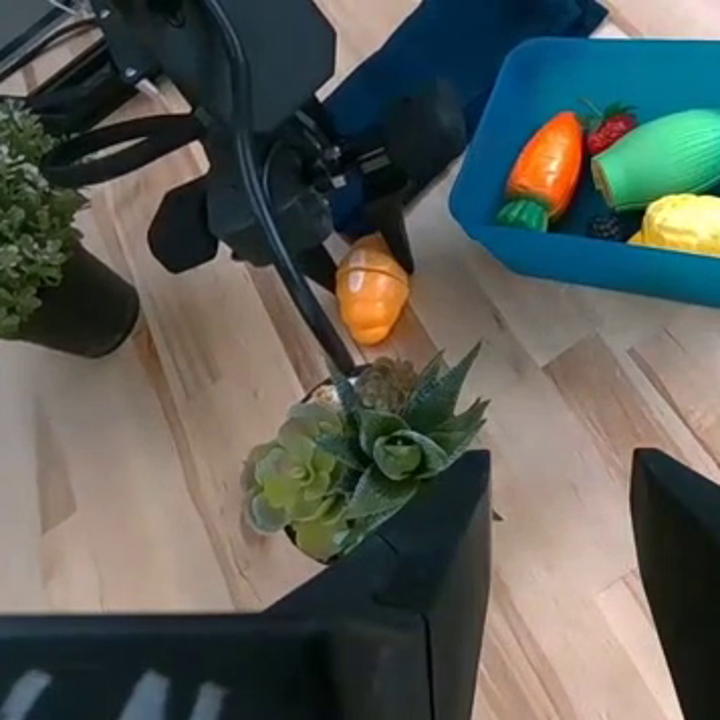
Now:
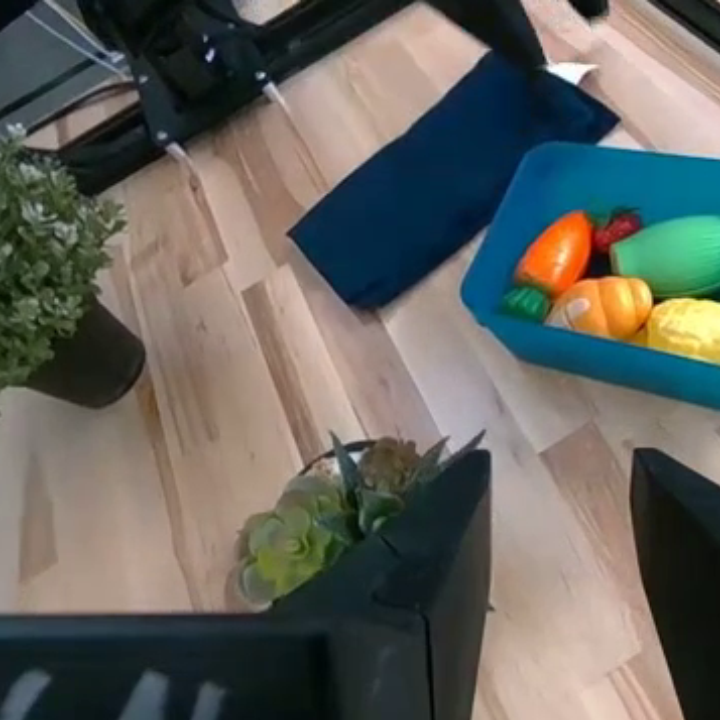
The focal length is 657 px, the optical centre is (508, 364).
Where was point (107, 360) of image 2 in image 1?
[100, 307]
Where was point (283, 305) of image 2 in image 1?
hidden
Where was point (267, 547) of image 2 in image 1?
[273, 475]
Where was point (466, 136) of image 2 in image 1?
[447, 44]
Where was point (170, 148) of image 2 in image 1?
[140, 85]
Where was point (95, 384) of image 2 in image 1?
[90, 333]
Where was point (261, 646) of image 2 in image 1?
on the gripper
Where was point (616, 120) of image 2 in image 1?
[604, 12]
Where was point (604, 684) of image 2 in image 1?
[619, 588]
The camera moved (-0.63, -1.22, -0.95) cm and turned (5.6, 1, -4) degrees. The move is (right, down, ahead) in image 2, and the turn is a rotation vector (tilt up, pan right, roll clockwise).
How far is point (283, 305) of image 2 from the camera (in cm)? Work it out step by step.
Same point in image 1: hidden, so can't triangulate
Estimated depth ≈ 49.4 cm
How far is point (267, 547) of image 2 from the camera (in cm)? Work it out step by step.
Same point in image 1: (273, 475)
Lens distortion: small
Corrected for the turn = (273, 475) rotated by (-5.6, -1, 4) degrees = (245, 526)
Parallax in x = 245 − 267 = -22 px
Pixels from centre = 245 − 508 = -263 px
Depth = (focal length × move right − pixels from centre × move ahead) ÷ parallax = (657 × (-0.63) − (-263) × (-0.95)) ÷ (-22) = (-413.91 − 249.85) ÷ (-22) = -663.76 ÷ (-22) = 30.2 cm
